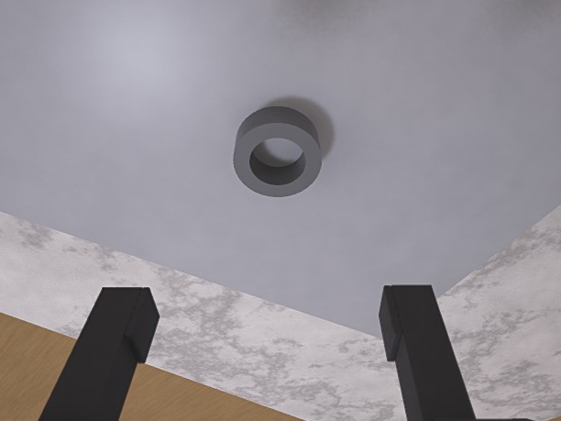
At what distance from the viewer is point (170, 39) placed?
0.207 meters

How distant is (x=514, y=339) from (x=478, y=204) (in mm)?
199

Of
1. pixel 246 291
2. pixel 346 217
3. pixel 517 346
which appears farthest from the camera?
pixel 517 346

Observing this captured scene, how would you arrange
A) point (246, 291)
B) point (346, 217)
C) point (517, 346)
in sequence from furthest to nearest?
1. point (517, 346)
2. point (246, 291)
3. point (346, 217)

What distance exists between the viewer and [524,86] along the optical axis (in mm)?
222

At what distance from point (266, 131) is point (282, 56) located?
1.54 inches

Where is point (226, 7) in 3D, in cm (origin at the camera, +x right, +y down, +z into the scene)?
(-2.5, -9.6, 19.7)

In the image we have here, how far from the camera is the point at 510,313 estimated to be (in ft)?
1.191

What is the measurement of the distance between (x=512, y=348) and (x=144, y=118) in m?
0.403

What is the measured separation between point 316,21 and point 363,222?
139 mm

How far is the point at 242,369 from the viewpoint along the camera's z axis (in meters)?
0.421

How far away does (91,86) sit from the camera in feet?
0.731

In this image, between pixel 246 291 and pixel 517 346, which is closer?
pixel 246 291

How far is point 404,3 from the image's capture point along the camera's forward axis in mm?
195

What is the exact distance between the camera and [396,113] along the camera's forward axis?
0.763 ft

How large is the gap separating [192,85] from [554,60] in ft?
0.634

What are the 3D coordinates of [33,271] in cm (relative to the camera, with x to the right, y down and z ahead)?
(-18.8, 4.6, 31.9)

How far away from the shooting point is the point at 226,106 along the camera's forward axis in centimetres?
23.0

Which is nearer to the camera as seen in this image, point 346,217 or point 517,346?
point 346,217

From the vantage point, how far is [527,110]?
0.231 meters

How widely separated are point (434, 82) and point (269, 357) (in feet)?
0.988

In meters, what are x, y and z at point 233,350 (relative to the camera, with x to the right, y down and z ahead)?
(-0.046, 0.137, 0.398)
